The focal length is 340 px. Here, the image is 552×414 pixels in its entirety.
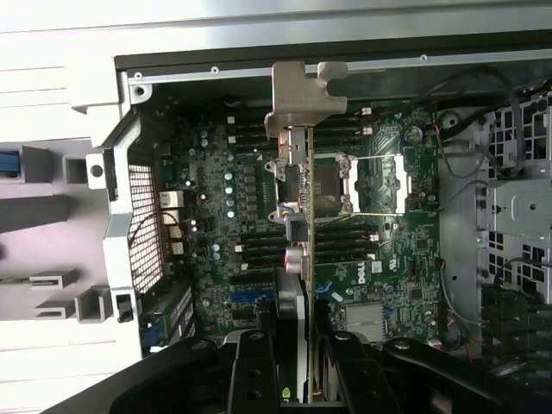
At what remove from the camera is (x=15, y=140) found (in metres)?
0.379

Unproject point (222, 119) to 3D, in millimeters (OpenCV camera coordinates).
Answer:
(-56, -99, 364)

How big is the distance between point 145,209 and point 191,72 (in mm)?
143

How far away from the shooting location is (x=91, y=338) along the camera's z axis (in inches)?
15.89

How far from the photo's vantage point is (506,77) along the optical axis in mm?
294

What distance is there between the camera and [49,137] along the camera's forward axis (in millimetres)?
379

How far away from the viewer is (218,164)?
0.371 m

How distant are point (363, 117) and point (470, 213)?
0.176 meters

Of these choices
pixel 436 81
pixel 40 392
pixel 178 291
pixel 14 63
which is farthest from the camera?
pixel 40 392

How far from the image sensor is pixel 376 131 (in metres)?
0.372

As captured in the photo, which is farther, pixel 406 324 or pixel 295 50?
pixel 406 324

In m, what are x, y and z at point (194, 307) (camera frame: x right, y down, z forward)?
(-0.092, 0.109, 0.385)

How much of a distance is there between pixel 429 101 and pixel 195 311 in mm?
351

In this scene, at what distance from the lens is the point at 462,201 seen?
1.294 feet

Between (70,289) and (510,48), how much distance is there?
1.558 feet

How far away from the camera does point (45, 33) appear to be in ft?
1.206

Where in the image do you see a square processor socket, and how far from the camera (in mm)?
(335, 185), 375 mm

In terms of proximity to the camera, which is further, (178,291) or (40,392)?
(40,392)
